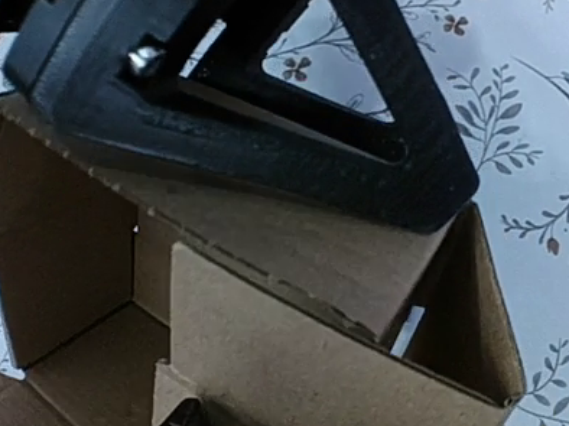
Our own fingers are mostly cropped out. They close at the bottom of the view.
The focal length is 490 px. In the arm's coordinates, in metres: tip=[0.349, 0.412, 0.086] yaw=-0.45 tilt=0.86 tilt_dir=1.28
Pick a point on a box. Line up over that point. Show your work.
Box: at (282, 296)
Spot straight below the gripper: (327, 421)
Gap right in the picture ≈ -0.002 m
Gap up in the picture ≈ 0.023 m
Picture right, in the arm's axes = (cos(yaw), sin(yaw)) = (cos(-0.45), sin(-0.45)) = (0.900, -0.435)
Picture up, in the arm's axes = (-sin(yaw), cos(yaw)) = (0.435, 0.900)
Move = gap right × picture right + gap up × picture up = -0.002 × (0.900, -0.435) + 0.023 × (0.435, 0.900) = (0.008, 0.022) m
Goal = tip + move = (0.349, 0.412) + (0.008, 0.022) = (0.357, 0.434) m
Distance to move = √(0.008² + 0.022²) = 0.023 m
Lined up before the move (within 0.02 m)? 0.023 ≥ 0.02, so no
